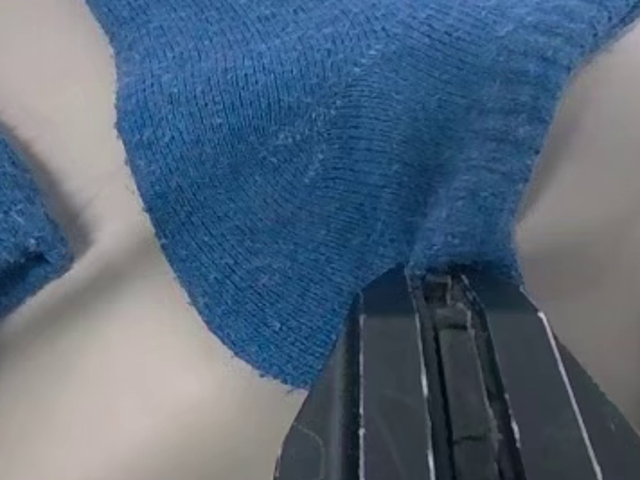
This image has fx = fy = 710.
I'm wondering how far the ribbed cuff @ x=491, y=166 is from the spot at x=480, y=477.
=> 1.8 inches
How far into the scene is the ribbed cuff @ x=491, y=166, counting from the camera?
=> 3.6 inches
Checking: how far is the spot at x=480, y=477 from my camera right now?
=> 2.4 inches
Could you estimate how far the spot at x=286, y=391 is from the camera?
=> 3.9 inches
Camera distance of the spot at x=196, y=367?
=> 4.2 inches
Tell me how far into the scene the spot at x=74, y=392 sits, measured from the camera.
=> 4.3 inches
